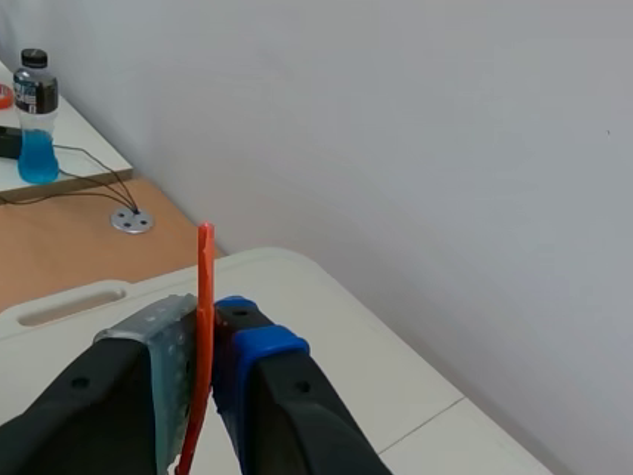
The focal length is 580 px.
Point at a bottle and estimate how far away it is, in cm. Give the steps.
Location: (34, 83)
Opposite edges: (36, 49), (36, 182)
Size in pixels = 182 - 49 = 133 px
True size ≈ 22.1 cm
Distance from the camera = focal length × true size / size in pixels = 580 × 22.1 / 133 = 96.4 cm
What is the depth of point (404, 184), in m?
0.686
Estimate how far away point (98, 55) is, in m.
1.117
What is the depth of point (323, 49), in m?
0.713
